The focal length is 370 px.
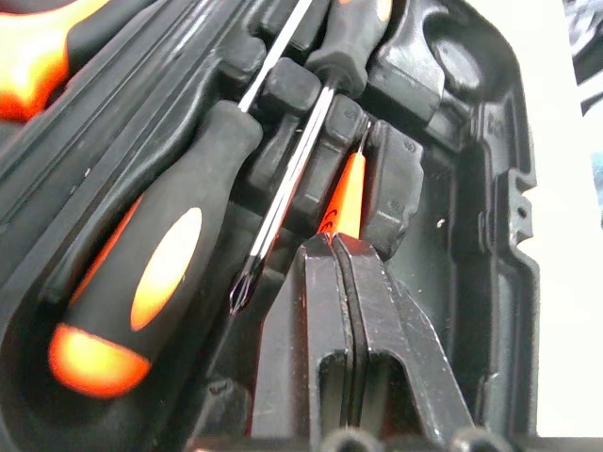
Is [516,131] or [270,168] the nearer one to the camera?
[270,168]

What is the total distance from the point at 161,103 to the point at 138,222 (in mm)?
34

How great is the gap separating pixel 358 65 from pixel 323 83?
0.050 feet

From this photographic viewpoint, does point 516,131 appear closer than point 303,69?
No

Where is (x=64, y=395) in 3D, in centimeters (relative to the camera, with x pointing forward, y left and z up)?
(7.6, 4.9, -3.5)

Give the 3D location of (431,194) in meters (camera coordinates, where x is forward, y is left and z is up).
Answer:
(0.163, -0.057, 0.015)

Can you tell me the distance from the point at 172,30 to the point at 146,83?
0.074 ft

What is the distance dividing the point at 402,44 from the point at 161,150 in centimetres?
12.3

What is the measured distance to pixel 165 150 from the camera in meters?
0.099

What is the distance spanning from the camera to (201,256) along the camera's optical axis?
0.090 metres

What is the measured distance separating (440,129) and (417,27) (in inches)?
2.05

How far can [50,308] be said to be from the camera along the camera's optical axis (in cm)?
7.5

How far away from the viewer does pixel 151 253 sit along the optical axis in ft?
0.273

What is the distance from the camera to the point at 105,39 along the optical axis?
99 mm

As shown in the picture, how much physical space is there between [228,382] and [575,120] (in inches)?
12.50

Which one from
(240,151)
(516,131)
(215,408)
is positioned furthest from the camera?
(516,131)

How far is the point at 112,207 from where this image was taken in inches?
3.41

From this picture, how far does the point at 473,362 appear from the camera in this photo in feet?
0.410

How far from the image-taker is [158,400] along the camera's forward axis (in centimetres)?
9.1

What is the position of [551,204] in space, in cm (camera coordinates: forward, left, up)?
(21.2, -14.4, 1.3)

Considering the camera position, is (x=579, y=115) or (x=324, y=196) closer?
(x=324, y=196)

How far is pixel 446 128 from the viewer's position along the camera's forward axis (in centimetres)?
17.2

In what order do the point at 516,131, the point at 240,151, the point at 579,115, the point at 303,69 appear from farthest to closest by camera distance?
the point at 579,115, the point at 516,131, the point at 303,69, the point at 240,151
